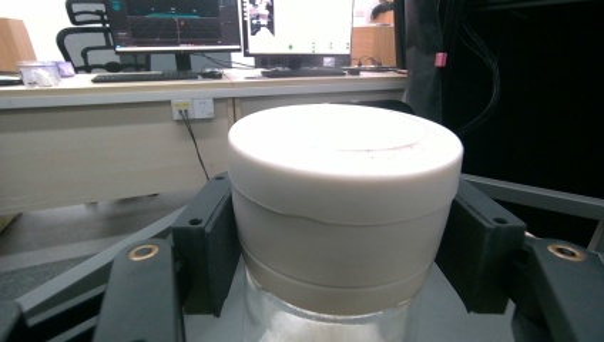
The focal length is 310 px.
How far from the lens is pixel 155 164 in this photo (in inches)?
56.08

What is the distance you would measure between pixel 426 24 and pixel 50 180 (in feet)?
5.591

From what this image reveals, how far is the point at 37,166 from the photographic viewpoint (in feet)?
4.167

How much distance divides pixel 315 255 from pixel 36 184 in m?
1.667

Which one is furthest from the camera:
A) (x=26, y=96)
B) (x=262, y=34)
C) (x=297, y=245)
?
(x=262, y=34)

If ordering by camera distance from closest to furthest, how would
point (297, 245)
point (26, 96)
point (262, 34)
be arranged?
point (297, 245) → point (26, 96) → point (262, 34)

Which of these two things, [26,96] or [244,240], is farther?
[26,96]

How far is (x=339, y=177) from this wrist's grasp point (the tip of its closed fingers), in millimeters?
55

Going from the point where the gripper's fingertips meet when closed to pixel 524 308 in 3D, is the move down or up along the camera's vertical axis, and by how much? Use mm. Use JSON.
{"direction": "down", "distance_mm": 22}

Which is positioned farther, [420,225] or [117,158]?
[117,158]

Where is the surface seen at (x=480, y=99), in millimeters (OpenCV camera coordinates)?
(771, -313, 1329)

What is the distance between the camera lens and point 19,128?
120.0 centimetres

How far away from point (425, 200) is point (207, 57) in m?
1.811

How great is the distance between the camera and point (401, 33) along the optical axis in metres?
1.535

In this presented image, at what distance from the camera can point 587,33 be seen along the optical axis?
3.408 feet

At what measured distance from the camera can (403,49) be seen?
1.572 meters

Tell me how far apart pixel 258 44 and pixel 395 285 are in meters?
1.742

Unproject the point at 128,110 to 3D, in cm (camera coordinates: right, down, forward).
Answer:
(-73.0, -25.8, 129.9)

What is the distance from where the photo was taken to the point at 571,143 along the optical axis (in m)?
1.139

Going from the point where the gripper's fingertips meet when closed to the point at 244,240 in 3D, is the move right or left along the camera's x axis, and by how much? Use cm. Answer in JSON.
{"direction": "left", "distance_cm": 2.4}

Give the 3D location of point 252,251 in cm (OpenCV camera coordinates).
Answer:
(-1.2, 1.9, 7.6)

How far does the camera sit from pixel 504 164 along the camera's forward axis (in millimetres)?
1340

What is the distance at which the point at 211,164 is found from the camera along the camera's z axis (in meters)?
1.499

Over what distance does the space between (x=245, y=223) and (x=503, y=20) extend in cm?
152.7

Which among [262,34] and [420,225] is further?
[262,34]

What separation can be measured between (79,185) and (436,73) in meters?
1.629

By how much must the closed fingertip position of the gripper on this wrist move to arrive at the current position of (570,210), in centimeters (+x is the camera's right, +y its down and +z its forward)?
(20.0, 2.3, 12.6)
